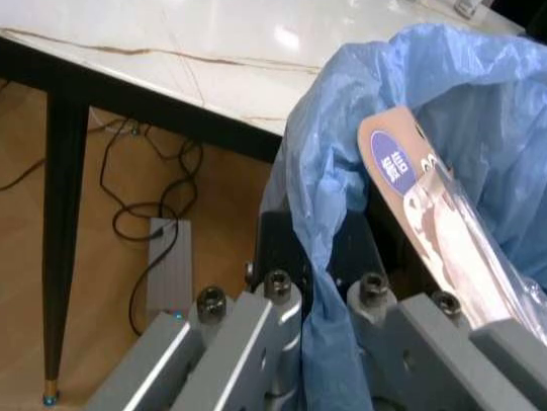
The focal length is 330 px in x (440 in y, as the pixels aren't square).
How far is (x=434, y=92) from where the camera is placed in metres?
0.15

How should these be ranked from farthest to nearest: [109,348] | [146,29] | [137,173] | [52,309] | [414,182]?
[137,173] > [109,348] > [52,309] > [146,29] > [414,182]

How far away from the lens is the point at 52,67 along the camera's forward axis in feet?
1.00

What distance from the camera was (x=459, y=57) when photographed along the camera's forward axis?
15.0cm

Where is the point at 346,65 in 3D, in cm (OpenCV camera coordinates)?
(3.1, -4.4, 13.7)

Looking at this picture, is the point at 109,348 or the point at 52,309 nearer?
the point at 52,309

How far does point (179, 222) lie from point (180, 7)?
78.3 cm

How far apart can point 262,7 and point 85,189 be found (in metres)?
0.89

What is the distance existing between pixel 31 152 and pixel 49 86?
3.208 feet

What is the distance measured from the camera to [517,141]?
181 millimetres

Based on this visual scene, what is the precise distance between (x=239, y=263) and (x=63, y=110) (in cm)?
80.7

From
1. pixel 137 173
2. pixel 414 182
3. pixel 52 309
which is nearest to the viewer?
pixel 414 182

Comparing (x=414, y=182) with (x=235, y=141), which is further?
(x=235, y=141)

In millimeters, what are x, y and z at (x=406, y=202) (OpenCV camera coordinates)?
(52, -1, 126)

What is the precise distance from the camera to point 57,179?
1.518 feet

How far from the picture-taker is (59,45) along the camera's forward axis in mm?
303

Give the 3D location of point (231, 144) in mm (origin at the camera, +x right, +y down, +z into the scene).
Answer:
(-47, -51, 370)

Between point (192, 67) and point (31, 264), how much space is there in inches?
33.70

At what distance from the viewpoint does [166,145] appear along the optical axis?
4.331 feet

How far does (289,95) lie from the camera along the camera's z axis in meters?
0.39

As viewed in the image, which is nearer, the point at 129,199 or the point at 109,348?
the point at 109,348

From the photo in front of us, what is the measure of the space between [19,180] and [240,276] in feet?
2.39

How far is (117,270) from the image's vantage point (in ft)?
3.28
